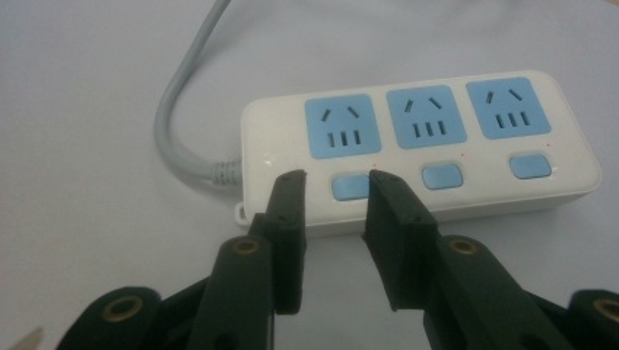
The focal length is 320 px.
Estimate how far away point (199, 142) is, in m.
0.190
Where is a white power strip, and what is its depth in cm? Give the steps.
Position in the image: (476, 136)
Edge pixels: (243, 172), (582, 135)
Size in the image = √((582 - 243)² + (172 - 135)²) = 341 px
True size ≈ 16.4 cm
Depth = focal length · true size / size in the image = 320 · 16.4 / 341 = 15.4 cm
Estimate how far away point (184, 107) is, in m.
0.200
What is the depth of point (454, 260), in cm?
6.5
